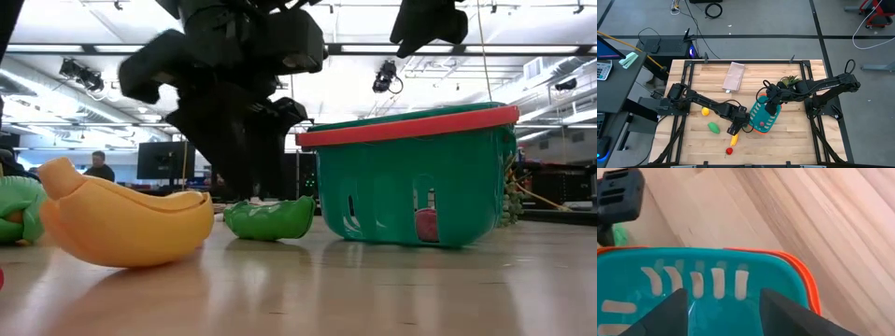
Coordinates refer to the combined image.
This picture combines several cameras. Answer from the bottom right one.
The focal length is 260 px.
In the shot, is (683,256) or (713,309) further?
(713,309)

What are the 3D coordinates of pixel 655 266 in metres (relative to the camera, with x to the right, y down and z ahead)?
(-0.093, 0.015, 0.253)

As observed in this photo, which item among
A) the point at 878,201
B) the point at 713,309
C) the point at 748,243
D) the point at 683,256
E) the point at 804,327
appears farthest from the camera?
the point at 878,201

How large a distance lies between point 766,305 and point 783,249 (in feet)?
0.81

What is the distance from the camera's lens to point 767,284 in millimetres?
270

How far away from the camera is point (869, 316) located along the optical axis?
1.063 feet

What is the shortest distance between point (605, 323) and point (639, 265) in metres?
0.08

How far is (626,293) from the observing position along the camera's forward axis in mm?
287

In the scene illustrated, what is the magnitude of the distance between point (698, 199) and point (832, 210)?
177 mm

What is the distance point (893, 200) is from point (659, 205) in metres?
0.31

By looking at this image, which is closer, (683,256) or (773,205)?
(683,256)

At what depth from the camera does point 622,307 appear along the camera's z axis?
0.29 metres

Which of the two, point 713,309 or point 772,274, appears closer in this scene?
point 772,274

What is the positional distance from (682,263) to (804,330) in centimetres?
19.3

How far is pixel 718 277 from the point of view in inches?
12.48

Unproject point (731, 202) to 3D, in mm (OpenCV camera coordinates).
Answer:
(-20, -67, 354)

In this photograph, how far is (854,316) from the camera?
0.32 meters

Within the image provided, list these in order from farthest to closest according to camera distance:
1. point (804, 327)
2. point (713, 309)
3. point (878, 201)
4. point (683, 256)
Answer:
point (878, 201) > point (713, 309) > point (683, 256) > point (804, 327)

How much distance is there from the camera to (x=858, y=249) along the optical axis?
34.5 cm

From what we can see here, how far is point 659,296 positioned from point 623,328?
56mm

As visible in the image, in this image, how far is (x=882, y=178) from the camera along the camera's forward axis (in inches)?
14.68

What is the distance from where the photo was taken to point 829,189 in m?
0.37

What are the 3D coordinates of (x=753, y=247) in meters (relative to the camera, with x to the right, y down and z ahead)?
(0.008, -0.006, 0.339)
